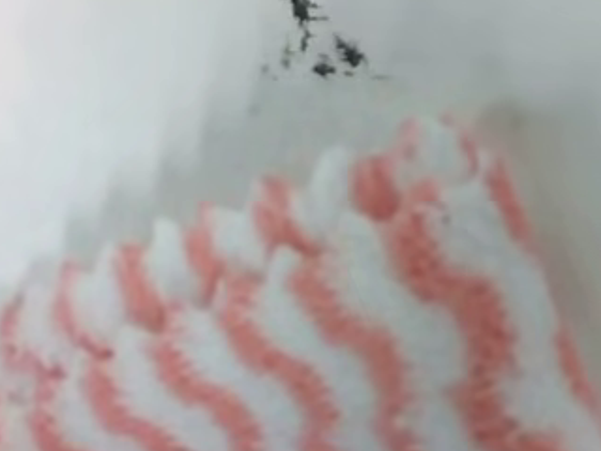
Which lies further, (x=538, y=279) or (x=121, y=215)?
(x=121, y=215)

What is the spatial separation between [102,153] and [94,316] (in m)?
0.026

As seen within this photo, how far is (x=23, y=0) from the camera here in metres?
0.182

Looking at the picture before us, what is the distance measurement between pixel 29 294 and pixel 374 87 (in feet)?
0.229

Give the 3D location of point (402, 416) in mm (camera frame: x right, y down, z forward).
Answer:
(14, 27, 158)

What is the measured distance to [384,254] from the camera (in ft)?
0.511

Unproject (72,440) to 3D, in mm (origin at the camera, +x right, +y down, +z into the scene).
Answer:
(-38, 35, 187)

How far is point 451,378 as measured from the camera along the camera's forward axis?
15.4 cm

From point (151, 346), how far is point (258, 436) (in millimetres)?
23

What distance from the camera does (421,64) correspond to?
0.157 m

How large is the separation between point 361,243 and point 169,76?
0.041m

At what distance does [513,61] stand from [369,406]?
51 mm

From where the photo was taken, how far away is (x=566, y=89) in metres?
0.150

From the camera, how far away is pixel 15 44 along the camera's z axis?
0.185 meters

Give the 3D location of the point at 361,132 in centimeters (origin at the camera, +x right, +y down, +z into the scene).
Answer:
(0.9, -1.3, 16.2)

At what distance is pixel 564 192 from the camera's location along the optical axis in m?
0.151

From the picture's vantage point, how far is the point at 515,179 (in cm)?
15.3

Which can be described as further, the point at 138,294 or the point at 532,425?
the point at 138,294

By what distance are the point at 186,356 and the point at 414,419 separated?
0.123 feet

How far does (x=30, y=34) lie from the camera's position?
0.183m

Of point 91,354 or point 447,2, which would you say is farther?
point 91,354
